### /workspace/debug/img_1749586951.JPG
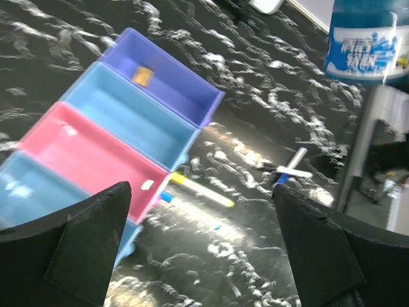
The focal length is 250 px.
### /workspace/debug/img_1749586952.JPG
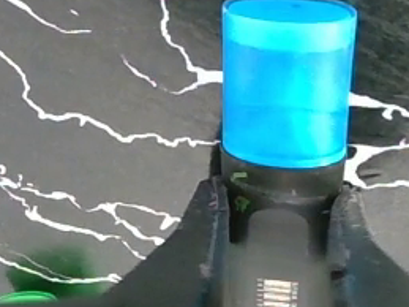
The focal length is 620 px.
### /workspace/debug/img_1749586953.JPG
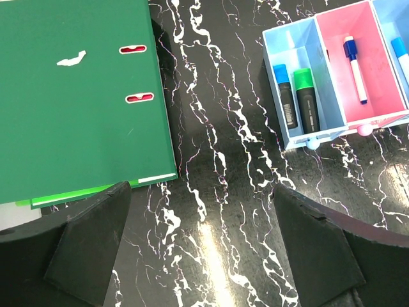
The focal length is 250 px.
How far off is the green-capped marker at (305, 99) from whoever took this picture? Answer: 38.3 cm.
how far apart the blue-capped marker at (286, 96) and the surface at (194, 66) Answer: 17.1 cm.
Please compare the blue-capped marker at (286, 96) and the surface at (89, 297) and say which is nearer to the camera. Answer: The surface at (89, 297).
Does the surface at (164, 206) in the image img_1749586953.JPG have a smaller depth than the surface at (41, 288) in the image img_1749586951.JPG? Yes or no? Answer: No.
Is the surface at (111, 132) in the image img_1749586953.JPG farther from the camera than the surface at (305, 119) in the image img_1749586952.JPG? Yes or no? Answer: Yes.
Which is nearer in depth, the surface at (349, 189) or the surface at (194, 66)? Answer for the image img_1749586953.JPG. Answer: The surface at (349, 189).
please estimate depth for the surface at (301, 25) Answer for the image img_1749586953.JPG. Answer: 35.8 cm.
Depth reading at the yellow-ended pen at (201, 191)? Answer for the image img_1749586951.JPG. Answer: 41.8 cm.
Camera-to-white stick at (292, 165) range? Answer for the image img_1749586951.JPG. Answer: 48.8 cm.
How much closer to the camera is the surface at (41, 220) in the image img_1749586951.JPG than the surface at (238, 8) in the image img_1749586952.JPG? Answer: 3.1 cm.
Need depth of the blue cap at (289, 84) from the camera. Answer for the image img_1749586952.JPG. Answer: 11.7 cm.
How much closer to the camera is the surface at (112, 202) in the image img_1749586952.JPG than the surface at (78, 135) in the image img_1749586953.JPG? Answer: 18.1 cm.
